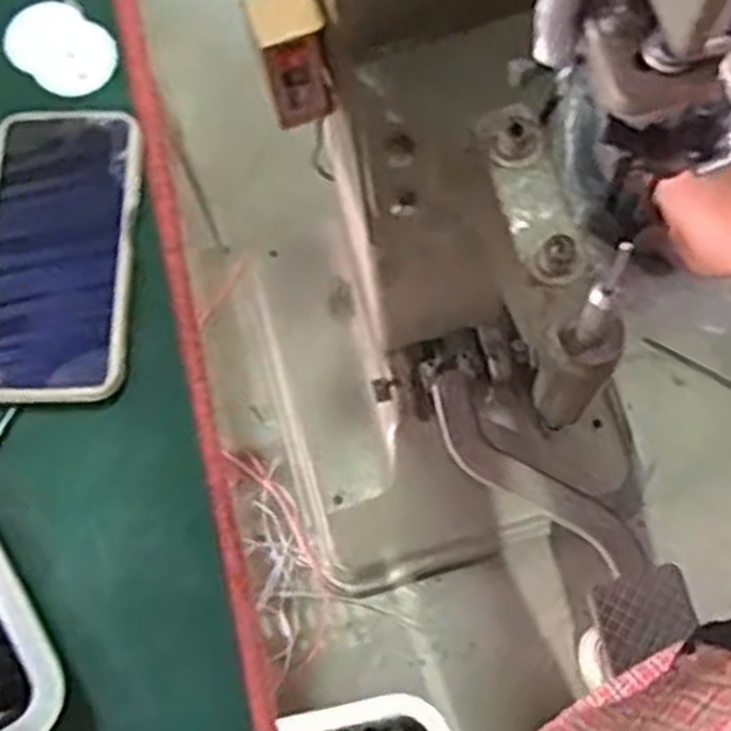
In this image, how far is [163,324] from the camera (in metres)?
0.546

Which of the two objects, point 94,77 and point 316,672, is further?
point 316,672

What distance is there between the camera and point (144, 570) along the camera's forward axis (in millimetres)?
512

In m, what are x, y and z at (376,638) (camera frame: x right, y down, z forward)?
(0.016, 0.382, 1.371)

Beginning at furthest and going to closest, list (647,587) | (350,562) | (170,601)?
(350,562) → (647,587) → (170,601)

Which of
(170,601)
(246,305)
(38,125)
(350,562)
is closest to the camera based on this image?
(170,601)

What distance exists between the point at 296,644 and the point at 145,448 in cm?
89.6

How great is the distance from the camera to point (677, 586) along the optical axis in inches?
47.91

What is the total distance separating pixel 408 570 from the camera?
4.422 ft

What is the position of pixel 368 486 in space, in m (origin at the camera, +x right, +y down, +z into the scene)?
(0.005, 0.164, 1.336)

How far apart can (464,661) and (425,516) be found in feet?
0.711

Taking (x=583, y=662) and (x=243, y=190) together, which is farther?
(x=243, y=190)

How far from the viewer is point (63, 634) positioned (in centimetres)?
50.1

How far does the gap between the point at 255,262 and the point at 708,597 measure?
0.807m

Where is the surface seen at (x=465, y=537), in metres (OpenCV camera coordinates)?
(0.140, 0.240, 1.355)

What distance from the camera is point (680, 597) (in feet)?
3.977

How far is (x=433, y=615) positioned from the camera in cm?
136.7

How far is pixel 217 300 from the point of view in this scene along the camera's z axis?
5.154 ft

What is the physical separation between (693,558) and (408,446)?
0.442 metres

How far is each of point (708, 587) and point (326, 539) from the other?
0.543 meters

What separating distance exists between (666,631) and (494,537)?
0.899 feet

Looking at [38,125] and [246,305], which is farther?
[246,305]

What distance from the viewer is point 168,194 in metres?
0.574
